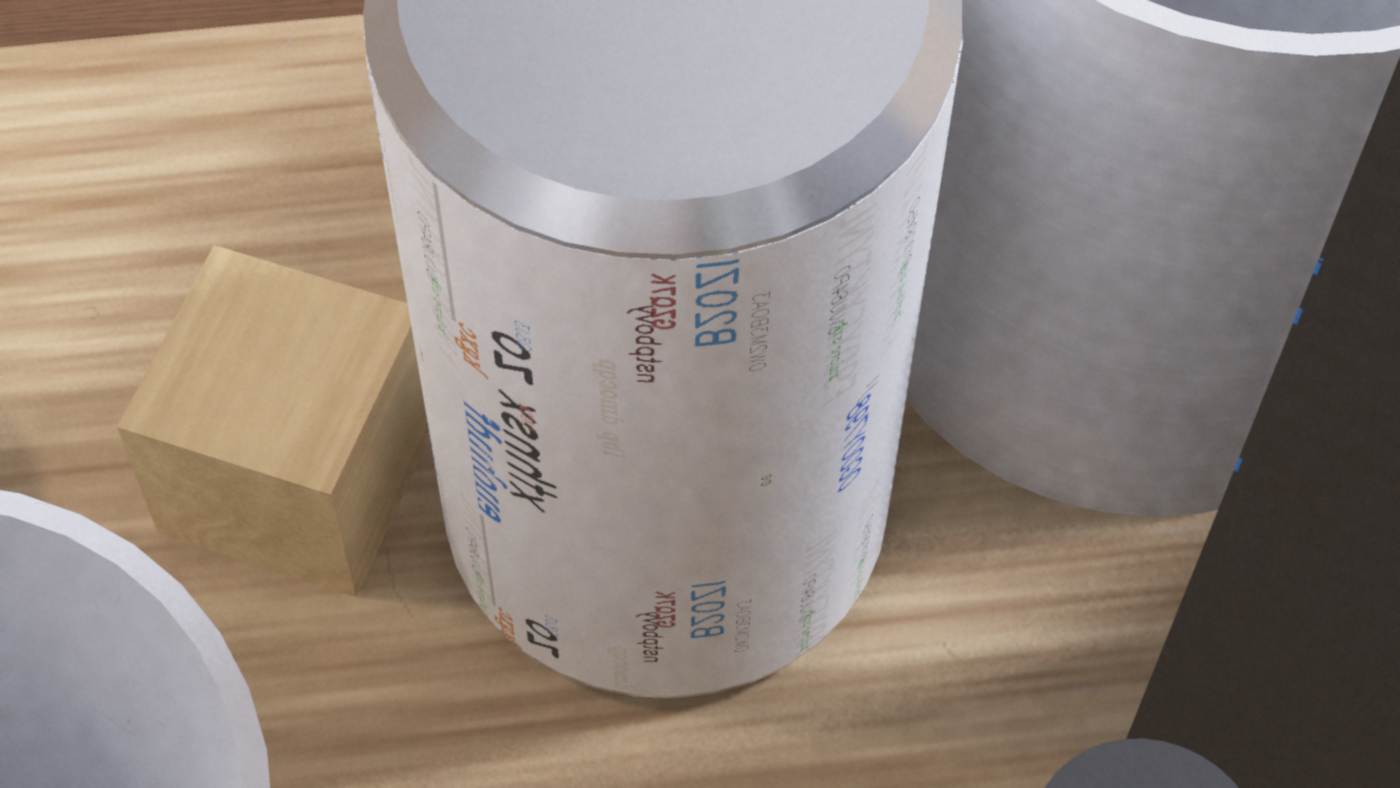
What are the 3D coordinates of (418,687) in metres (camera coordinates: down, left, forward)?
(0.042, 0.041, 0.362)

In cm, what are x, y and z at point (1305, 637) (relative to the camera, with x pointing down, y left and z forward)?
(2.4, -6.0, 24.6)

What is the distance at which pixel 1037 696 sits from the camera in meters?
0.362

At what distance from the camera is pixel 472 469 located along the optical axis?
0.321 m

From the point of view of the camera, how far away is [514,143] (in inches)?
10.26

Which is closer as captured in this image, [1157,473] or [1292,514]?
[1292,514]

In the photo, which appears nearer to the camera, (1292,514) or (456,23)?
(1292,514)

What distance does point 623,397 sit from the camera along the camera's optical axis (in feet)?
0.932

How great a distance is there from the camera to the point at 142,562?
28.6 centimetres

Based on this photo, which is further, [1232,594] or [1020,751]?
[1020,751]

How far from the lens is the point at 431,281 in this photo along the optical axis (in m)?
0.288

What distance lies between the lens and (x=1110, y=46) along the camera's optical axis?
11.39 inches

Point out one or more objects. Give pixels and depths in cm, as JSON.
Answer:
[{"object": "can", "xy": [664, 308], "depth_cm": 26.8}]

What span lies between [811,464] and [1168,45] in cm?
6.7

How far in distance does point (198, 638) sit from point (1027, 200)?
4.69 inches

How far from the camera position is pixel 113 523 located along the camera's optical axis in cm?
37.5

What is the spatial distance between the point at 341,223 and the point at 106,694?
0.373 ft

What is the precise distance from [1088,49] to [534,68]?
6.9 cm
